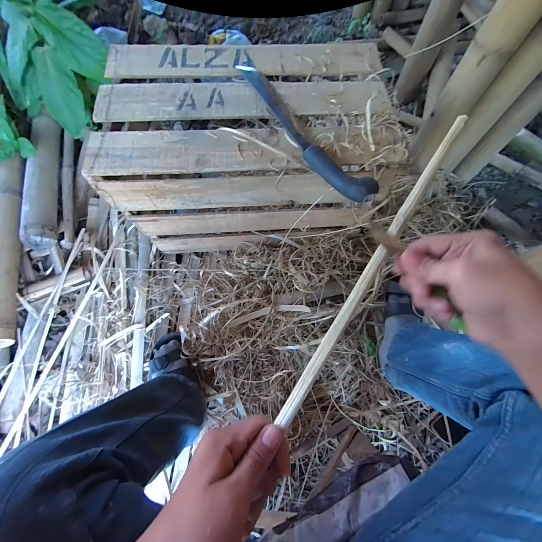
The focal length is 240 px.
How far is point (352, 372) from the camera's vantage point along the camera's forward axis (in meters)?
0.674

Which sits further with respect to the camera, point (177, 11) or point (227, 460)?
point (177, 11)

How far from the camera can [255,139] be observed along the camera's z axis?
45.4cm

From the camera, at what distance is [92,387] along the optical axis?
2.140 ft

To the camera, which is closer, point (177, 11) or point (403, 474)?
point (403, 474)

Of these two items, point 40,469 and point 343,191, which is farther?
point 343,191

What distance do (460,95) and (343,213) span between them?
0.388 m

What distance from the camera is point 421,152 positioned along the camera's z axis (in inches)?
28.32

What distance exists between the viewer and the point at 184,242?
0.701 metres

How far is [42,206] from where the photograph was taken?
0.695m

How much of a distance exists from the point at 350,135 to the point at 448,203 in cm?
48.4

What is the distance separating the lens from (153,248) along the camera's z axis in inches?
30.12

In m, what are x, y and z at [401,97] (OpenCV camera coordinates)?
(0.535, -0.711, 0.996)

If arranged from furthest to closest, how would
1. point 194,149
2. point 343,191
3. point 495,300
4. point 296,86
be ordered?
1. point 296,86
2. point 194,149
3. point 343,191
4. point 495,300

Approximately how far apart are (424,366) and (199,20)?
160.6cm

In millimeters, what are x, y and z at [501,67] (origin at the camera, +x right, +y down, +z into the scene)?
(498, -438, 524)

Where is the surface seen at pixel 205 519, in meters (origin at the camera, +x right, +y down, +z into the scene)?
(-0.041, 0.156, 0.153)

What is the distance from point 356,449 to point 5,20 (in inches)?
56.28

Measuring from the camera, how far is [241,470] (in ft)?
0.579

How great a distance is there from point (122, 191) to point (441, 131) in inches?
31.13

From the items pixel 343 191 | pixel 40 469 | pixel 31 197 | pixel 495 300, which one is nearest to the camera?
pixel 495 300

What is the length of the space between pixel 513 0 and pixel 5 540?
0.976 meters

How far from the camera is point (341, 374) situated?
67.0 centimetres
